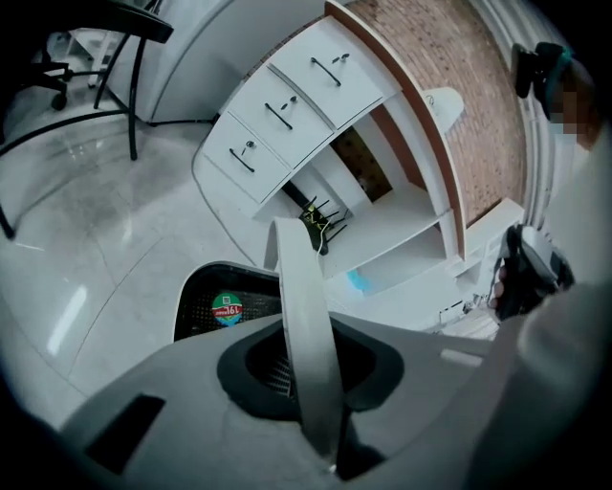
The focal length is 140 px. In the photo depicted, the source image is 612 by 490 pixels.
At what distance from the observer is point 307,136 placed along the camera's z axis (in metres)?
0.387

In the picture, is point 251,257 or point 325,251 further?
point 325,251

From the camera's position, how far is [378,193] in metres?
1.021

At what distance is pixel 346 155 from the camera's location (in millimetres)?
882

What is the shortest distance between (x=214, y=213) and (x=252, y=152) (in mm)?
252

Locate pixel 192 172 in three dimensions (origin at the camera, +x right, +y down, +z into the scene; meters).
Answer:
(-0.451, -0.276, 0.455)

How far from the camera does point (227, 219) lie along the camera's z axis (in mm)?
494

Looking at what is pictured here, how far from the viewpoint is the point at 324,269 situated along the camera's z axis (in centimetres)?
87.4

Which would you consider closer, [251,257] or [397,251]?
[251,257]

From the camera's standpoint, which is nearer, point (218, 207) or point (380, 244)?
point (218, 207)

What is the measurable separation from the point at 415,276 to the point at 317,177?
87.8 centimetres

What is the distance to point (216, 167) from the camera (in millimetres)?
459

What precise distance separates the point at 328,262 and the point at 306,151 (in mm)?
649

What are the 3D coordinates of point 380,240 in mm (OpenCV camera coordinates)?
(381, -7, 696)

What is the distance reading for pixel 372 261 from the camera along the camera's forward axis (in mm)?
987

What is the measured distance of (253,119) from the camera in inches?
14.05

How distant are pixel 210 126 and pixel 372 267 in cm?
147.1
